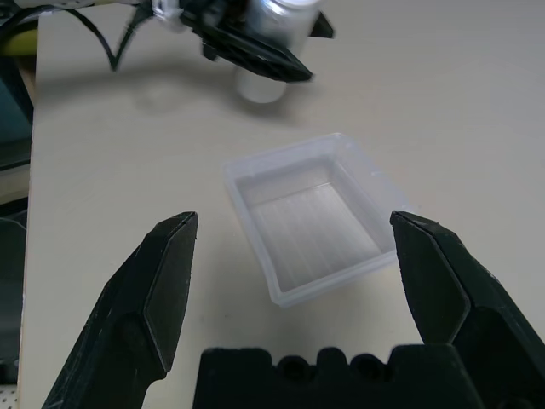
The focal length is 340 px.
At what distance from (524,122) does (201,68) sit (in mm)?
379

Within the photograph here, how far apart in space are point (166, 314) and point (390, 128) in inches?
12.39

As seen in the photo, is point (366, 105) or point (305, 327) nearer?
point (305, 327)

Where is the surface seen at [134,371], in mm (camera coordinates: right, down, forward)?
(-32, 40, 79)

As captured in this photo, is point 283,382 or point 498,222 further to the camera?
point 498,222

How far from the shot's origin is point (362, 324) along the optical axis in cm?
20.4

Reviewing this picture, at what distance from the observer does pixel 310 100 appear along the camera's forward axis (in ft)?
1.25

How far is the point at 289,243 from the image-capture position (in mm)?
245

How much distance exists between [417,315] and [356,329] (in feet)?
0.36

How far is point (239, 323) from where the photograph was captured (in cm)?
20.6

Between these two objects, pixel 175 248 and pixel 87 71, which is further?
pixel 87 71

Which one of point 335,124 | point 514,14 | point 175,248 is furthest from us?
point 514,14

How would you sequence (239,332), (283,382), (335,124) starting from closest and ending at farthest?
(283,382) < (239,332) < (335,124)

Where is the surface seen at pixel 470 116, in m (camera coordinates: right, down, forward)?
(0.217, -0.094, 0.356)

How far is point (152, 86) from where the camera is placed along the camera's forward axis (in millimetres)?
413

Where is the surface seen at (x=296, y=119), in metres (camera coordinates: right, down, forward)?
(0.031, -0.090, 0.358)

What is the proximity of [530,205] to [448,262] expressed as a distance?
24.1 cm

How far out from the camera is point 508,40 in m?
0.49

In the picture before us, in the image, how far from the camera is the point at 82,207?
27.4cm

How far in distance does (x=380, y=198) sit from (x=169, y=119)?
234 mm

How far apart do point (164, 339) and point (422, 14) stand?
0.67 m

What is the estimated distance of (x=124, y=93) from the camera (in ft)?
1.32

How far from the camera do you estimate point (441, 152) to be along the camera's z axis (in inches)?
12.41
